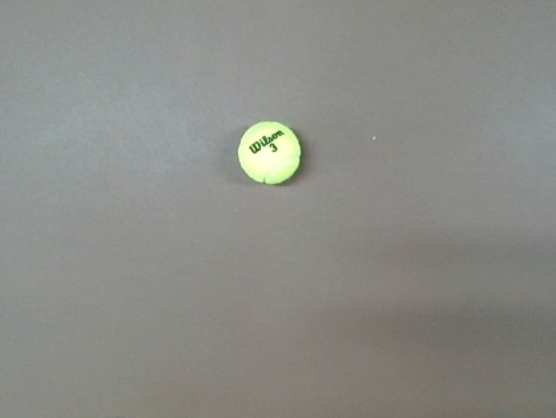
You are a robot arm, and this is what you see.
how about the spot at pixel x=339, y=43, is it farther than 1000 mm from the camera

nope

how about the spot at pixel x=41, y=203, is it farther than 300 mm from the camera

yep

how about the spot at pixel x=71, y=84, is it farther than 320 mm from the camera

yep

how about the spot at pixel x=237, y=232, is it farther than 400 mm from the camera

yep

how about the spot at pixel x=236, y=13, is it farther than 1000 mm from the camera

nope

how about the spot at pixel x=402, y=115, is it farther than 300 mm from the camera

yep

